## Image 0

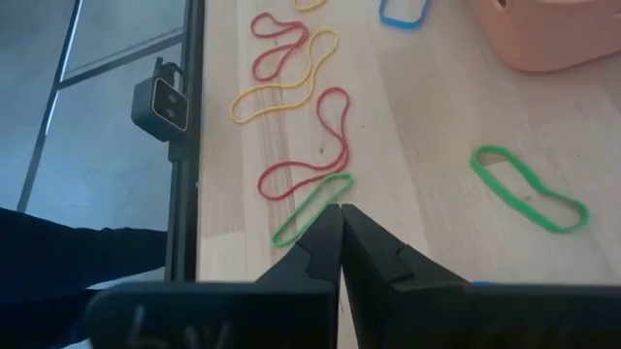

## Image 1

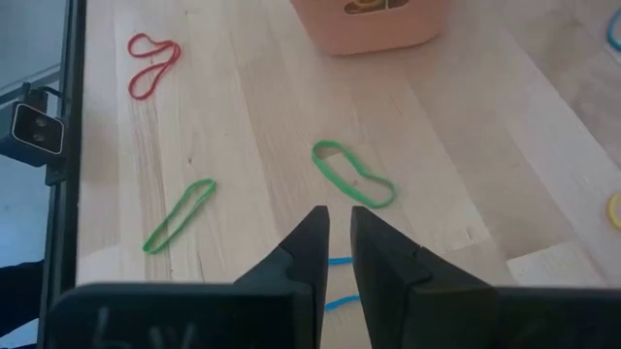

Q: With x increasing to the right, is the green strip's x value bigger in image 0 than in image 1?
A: yes
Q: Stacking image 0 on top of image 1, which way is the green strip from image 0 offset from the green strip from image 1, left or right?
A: right
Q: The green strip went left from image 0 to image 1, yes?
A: yes
